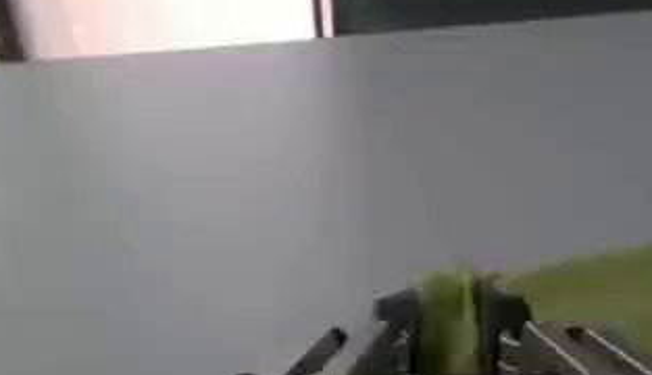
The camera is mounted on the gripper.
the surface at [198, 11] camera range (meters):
1.584
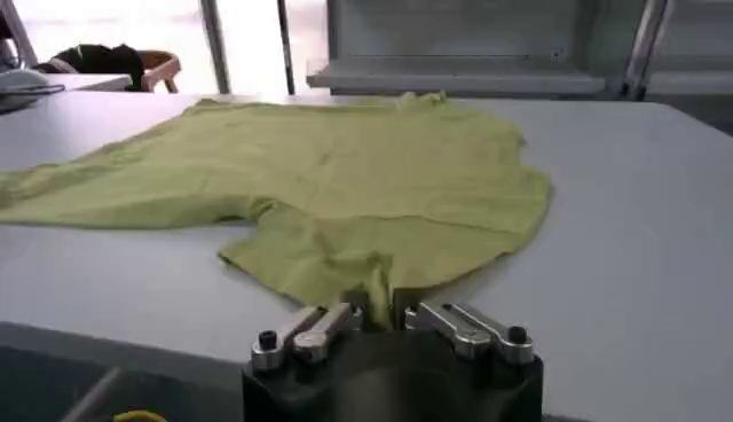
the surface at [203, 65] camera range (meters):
1.986
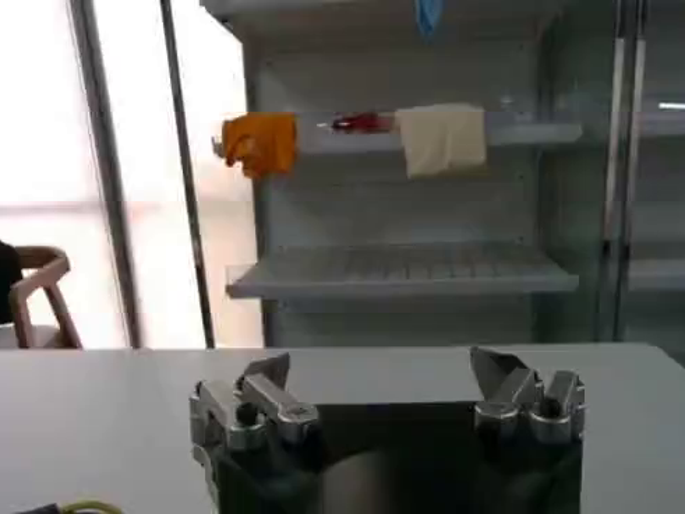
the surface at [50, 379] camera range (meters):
0.624
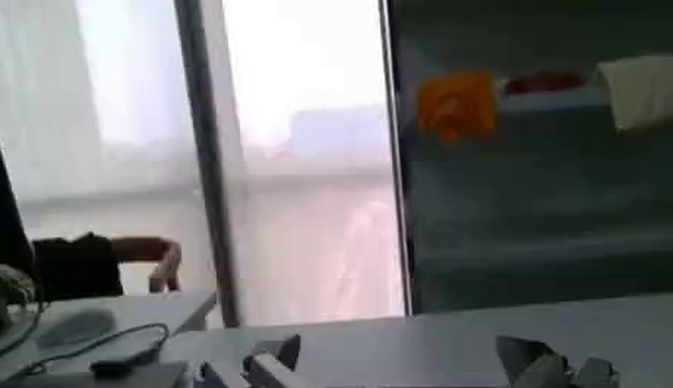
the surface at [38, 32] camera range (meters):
1.873
